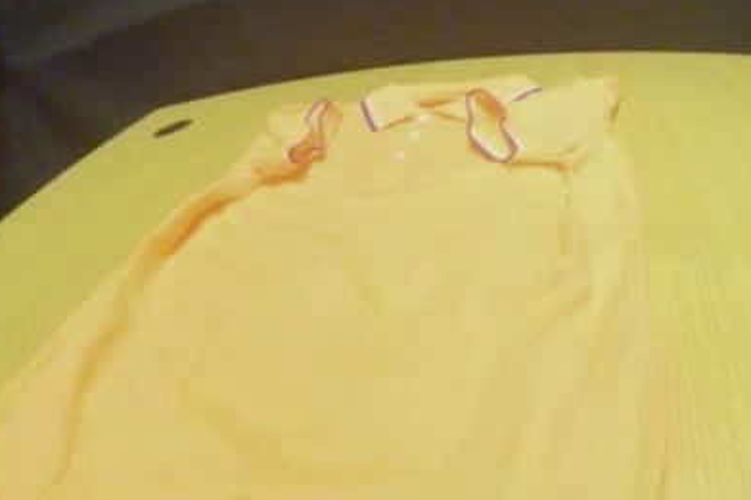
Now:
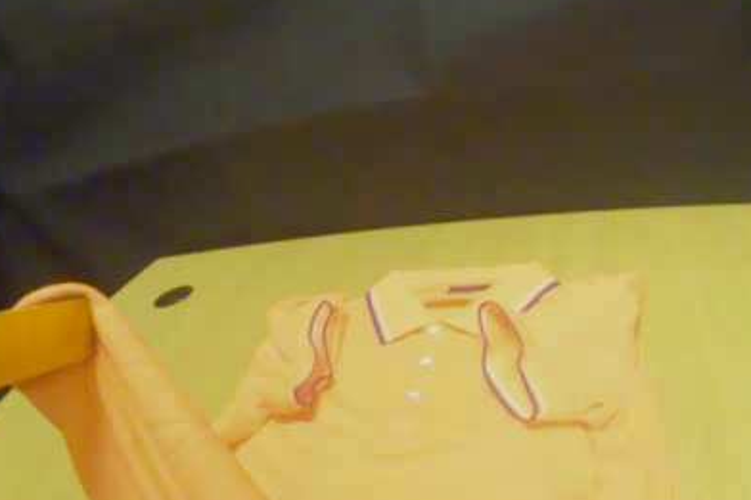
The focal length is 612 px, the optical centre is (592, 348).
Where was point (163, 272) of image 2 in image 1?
[162, 115]
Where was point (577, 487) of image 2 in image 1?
[551, 207]
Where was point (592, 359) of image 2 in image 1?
[571, 130]
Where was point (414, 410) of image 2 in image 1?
[401, 169]
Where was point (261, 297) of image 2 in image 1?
[259, 114]
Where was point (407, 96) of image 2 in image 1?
out of view
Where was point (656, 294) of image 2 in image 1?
[633, 101]
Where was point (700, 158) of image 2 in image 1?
[681, 10]
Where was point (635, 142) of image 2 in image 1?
out of view
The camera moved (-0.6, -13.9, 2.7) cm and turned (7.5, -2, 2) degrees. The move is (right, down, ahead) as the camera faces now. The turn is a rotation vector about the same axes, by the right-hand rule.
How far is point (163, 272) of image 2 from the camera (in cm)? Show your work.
Same point in image 1: (162, 115)
Lens distortion: too large to triangulate
Depth: about 69.0 cm
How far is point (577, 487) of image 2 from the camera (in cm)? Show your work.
Same point in image 1: (551, 207)
Lens distortion: too large to triangulate
Depth: about 34.6 cm
